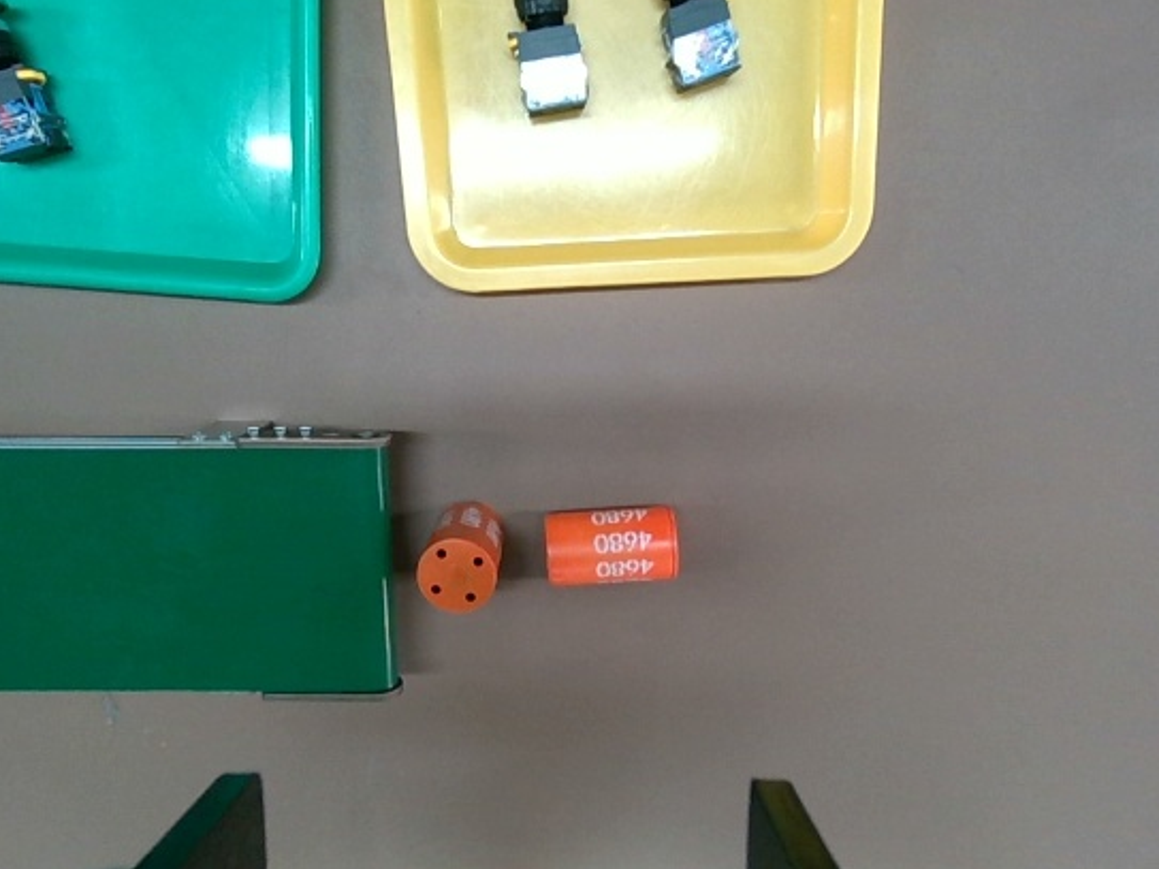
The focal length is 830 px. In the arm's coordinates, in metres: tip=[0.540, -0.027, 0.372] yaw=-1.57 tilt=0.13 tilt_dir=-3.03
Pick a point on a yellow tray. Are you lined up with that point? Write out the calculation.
Yellow tray: at (628, 240)
Where the gripper would land: (536, 450)
Offset right in the picture ≈ 0.058 m
Offset up in the picture ≈ 0.128 m
Picture right, in the arm's axes = (cos(yaw), sin(yaw)) = (cos(-1.57), sin(-1.57)) = (0.001, -1.000)
Picture up, in the arm's axes = (-sin(yaw), cos(yaw)) = (1.000, 0.001)
Move = offset right * picture right + offset up * picture up = 0.058 * (0.001, -1.000) + 0.128 * (1.000, 0.001) = (0.128, -0.058) m
Target = tip + move = (0.540, -0.027) + (0.128, -0.058) = (0.668, -0.085) m
Distance to move = sqrt(0.128^2 + (-0.058)^2) = 0.141 m
Lined up (within 0.02 m)? 0.141 >= 0.02, so no
